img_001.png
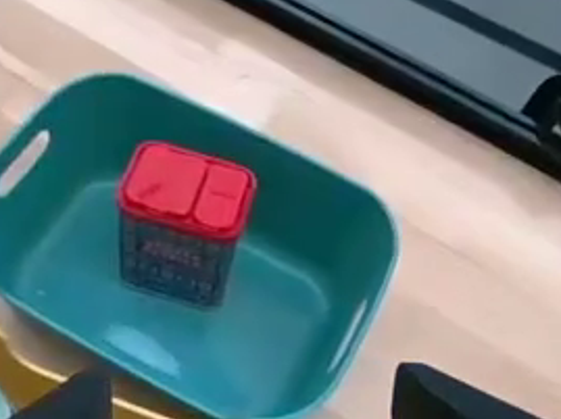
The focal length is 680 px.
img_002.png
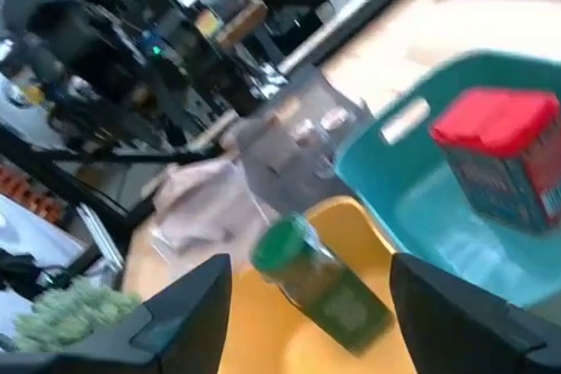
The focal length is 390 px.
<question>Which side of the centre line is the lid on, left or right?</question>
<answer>right</answer>
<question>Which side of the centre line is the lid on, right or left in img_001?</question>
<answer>left</answer>
